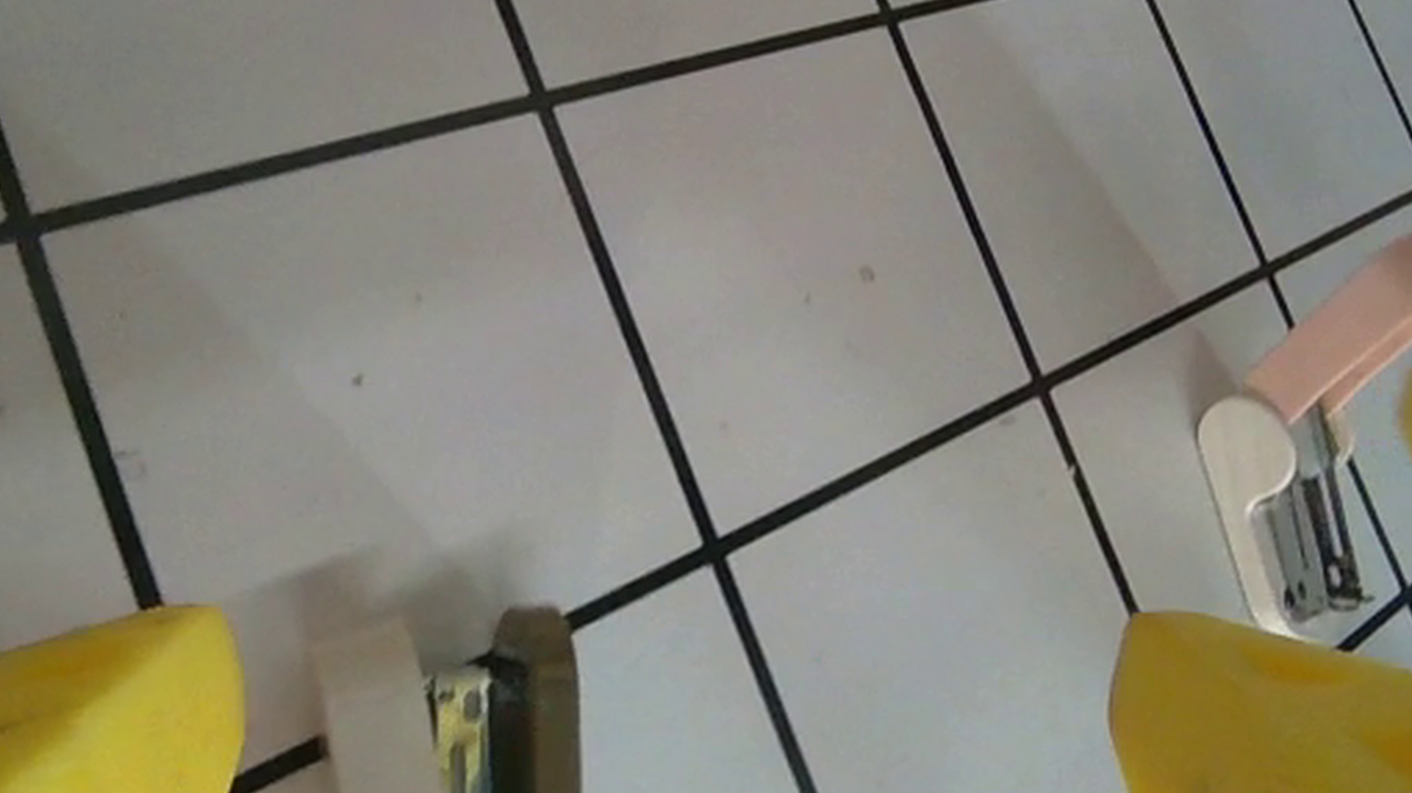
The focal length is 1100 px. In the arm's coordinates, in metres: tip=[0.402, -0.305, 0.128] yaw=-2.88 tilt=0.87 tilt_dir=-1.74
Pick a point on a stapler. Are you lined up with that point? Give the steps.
Stapler: pixel (1271, 439)
Going straight down, the gripper lands at: (407, 637)
Gap right in the image ≈ 0.212 m
Gap up in the image ≈ 0.045 m
Image right, in the arm's axes = (cos(yaw), sin(yaw)) = (cos(-2.88), sin(-2.88)) = (-0.966, -0.259)
Image up, in the arm's axes = (-sin(yaw), cos(yaw)) = (0.259, -0.966)
Move = gap right × image right + gap up × image up = 0.212 × (-0.966, -0.259) + 0.045 × (0.259, -0.966) = (-0.193, -0.098) m
Target = tip + move = (0.402, -0.305) + (-0.193, -0.098) = (0.209, -0.403) m
Distance to move = √((-0.193)² + (-0.098)²) = 0.216 m
Lined up (within 0.02 m)? 0.216 ≥ 0.02, so no
